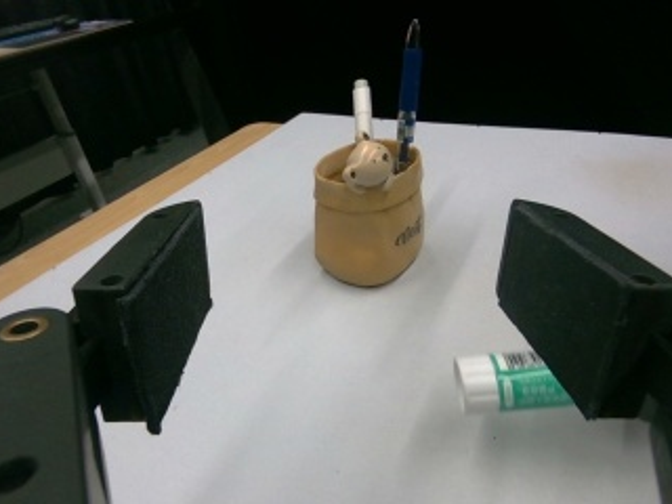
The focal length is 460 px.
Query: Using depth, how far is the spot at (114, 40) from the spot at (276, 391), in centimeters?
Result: 128.0 cm
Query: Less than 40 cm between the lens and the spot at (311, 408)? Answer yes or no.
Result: yes
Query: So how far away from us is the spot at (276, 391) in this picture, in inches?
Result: 10.1 in
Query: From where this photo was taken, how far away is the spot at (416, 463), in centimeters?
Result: 21.3 cm
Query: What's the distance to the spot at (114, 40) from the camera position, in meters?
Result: 1.202 m
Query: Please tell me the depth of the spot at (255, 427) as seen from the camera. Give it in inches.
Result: 9.4 in
